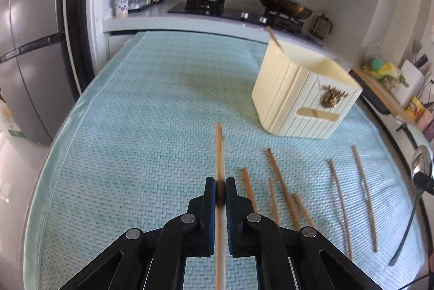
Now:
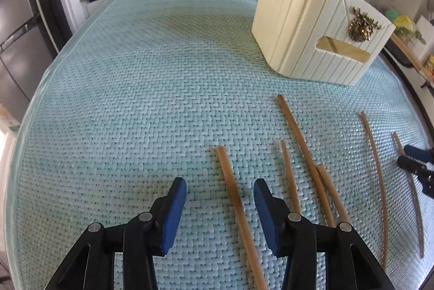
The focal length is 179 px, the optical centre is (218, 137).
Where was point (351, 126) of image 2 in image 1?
[319, 169]
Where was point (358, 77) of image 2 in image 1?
[330, 132]
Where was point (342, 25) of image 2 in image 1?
[315, 98]
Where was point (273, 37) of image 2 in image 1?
[267, 105]
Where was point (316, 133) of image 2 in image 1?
[291, 175]
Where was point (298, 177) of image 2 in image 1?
[277, 201]
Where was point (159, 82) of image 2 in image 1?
[185, 132]
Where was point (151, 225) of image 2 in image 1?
on the gripper
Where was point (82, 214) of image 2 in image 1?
[126, 217]
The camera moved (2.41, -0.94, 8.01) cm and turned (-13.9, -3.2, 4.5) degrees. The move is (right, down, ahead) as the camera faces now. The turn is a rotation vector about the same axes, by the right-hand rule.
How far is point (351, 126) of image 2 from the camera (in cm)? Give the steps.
Match in image 1: (319, 169)
Lens distortion: too large to triangulate
Estimated depth: about 16.4 cm
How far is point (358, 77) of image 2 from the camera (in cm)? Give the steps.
Match in image 1: (330, 132)
Lens distortion: too large to triangulate
Estimated depth: about 18.4 cm
